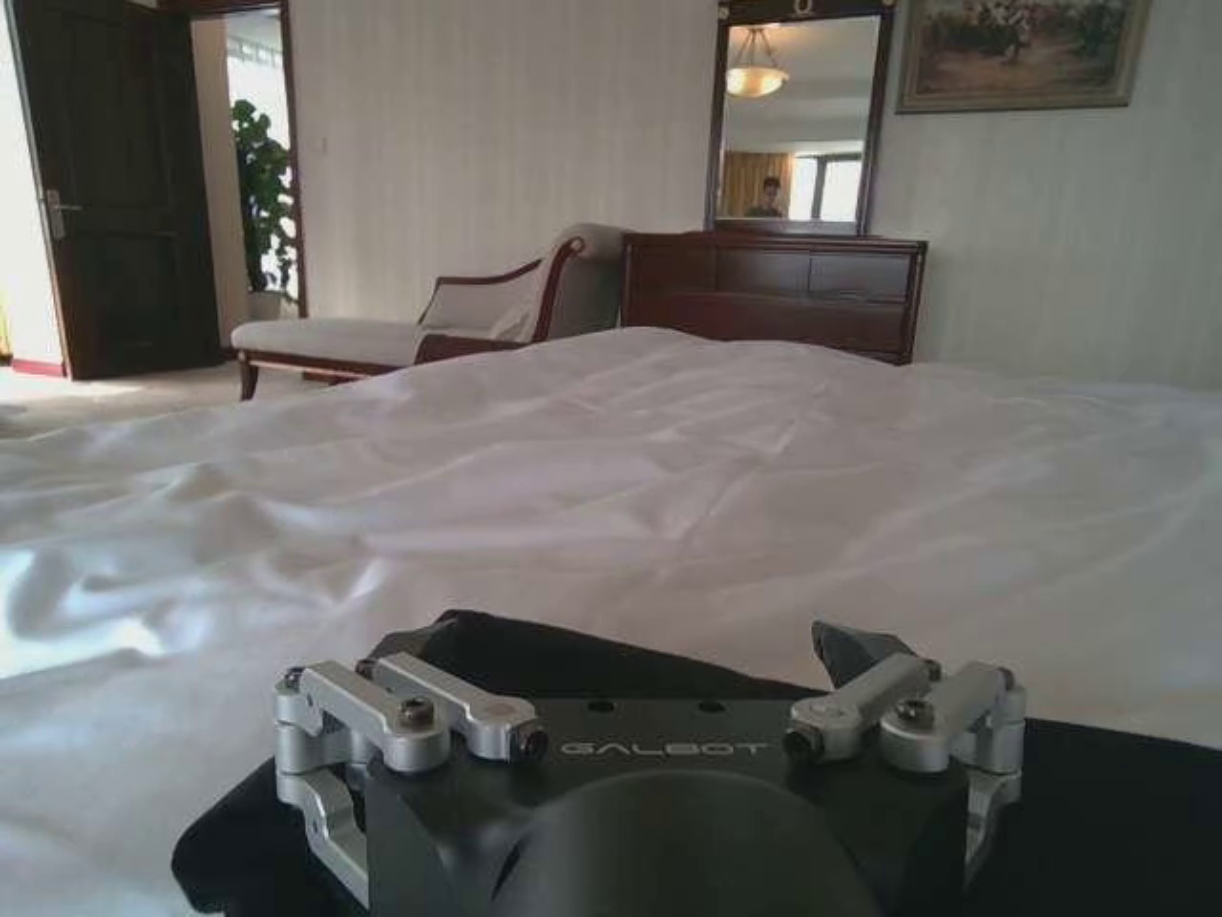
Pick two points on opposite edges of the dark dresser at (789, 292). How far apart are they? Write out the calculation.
Actual size ~ 112.6 cm
Edge pixels: (625, 280), (918, 303)
Apparent size = sqrt((918 - 625)**2 + (303 - 280)**2) = 294 px
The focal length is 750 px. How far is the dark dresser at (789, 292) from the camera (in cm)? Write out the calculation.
Distance from the camera = focal length * actual size / apparent size = 750 * 112.6 / 294 = 287.2 cm
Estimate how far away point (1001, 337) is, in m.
3.030
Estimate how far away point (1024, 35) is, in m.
2.762
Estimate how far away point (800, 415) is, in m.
0.759
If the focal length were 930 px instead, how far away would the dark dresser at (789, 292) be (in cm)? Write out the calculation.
Distance from the camera = focal length * actual size / apparent size = 930 * 112.6 / 294 = 356.2 cm
